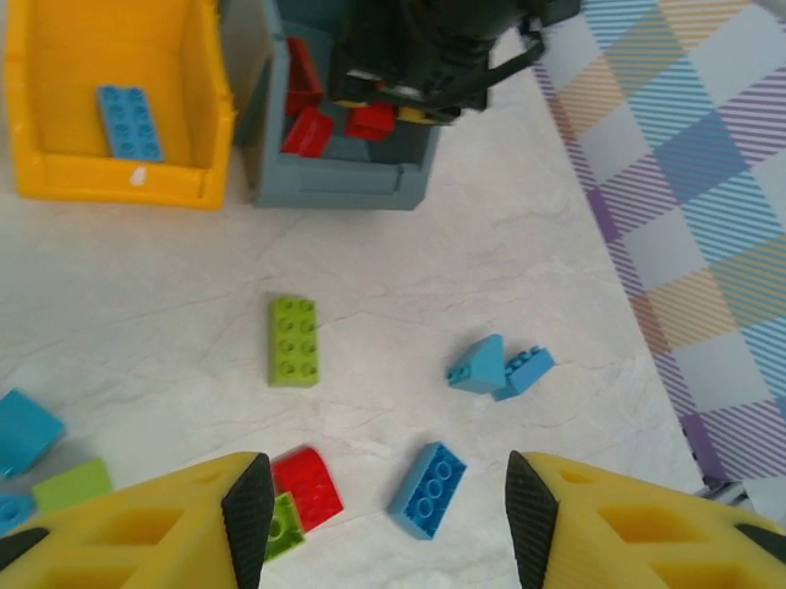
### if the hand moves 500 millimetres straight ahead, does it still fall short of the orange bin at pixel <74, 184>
No.

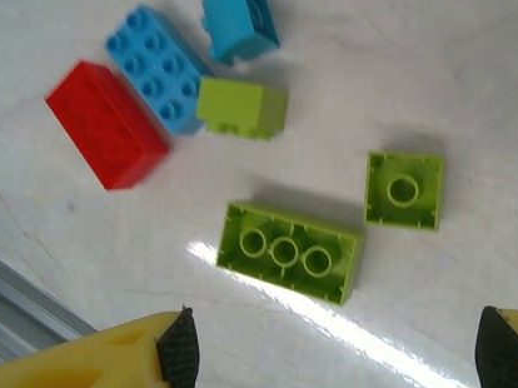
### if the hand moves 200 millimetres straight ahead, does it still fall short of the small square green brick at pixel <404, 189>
No.

